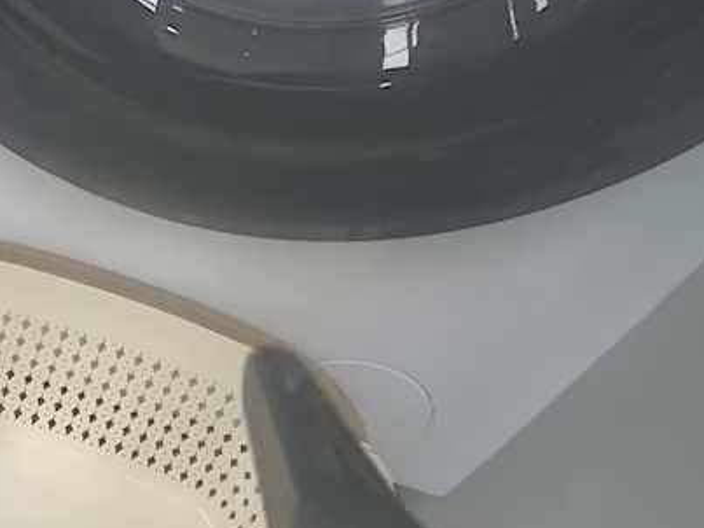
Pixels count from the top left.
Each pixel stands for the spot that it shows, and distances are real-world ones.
Prompt: distance the spot at (215, 34) and the spot at (528, 48)
Response: The distance is about 12.2 cm.

Prompt: Let me know the depth of the spot at (645, 389).
Response: 85.2 cm.

Prompt: which one is more distant the spot at (215, 34) or the spot at (189, 287)
Response: the spot at (189, 287)

Prompt: If you stretched a string from the spot at (509, 322) straight to the spot at (189, 287), how long would it be?
Response: About 17.4 cm apart.

Prompt: i need the depth for the spot at (528, 48)
Response: Depth: 35.6 cm.

Prompt: From the camera's point of view, is the spot at (472, 179) more than 30 cm away?
Response: yes

Prompt: Give the depth of the spot at (75, 158) relative to the camera.
Response: It's roughly 36.4 cm from the lens.

Prompt: Say the depth of the spot at (509, 322).
Response: 50.7 cm.

